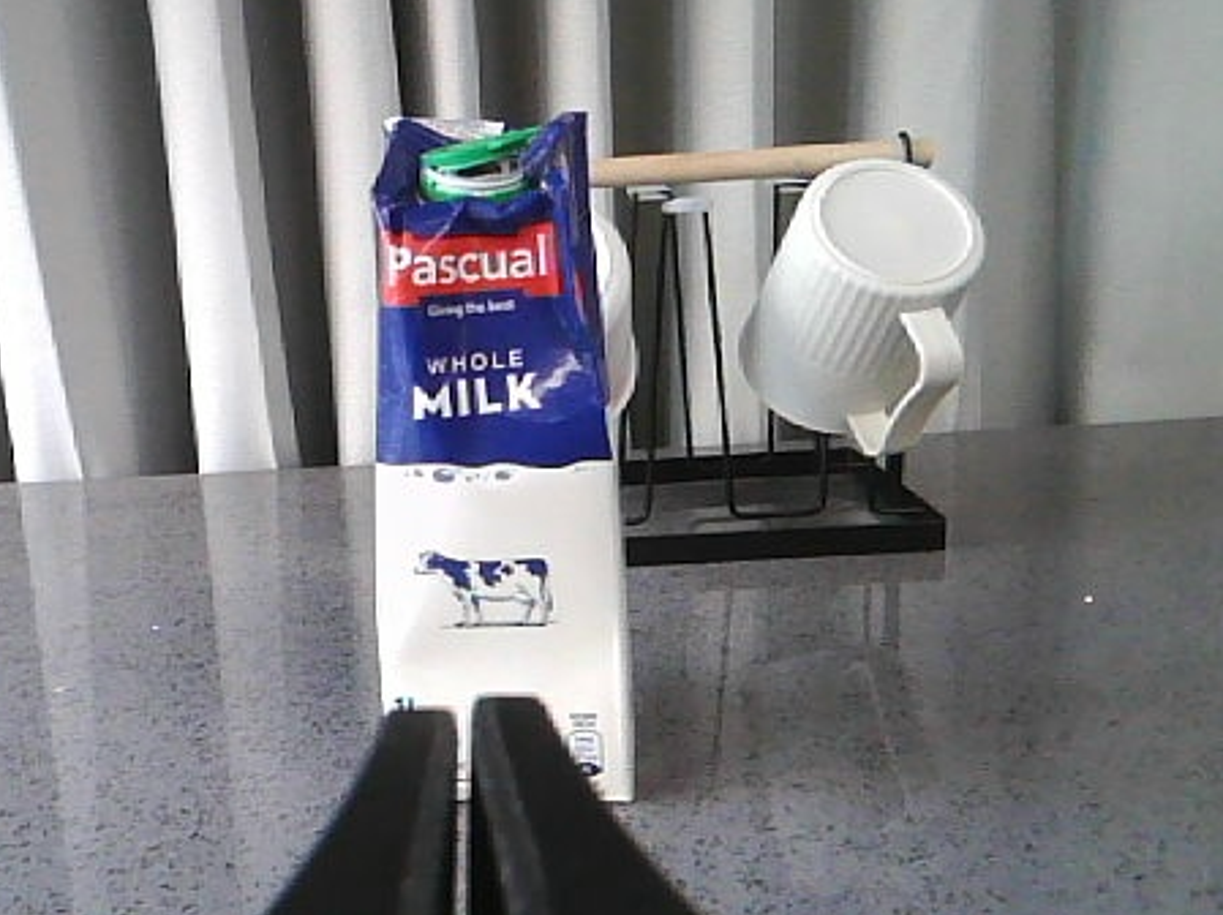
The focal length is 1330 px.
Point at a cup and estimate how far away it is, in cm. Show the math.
Pixel: (853, 352)
Endpoints: (819, 427), (930, 173)
Apparent span = √((930 - 819)² + (427 - 173)²) = 277 px
Real span ≈ 11.8 cm
Depth = focal length · real span / apparent span = 1330 · 11.8 / 277 = 56.7 cm
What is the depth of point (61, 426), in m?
0.78
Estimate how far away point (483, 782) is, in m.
0.10
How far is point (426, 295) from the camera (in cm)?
35.8
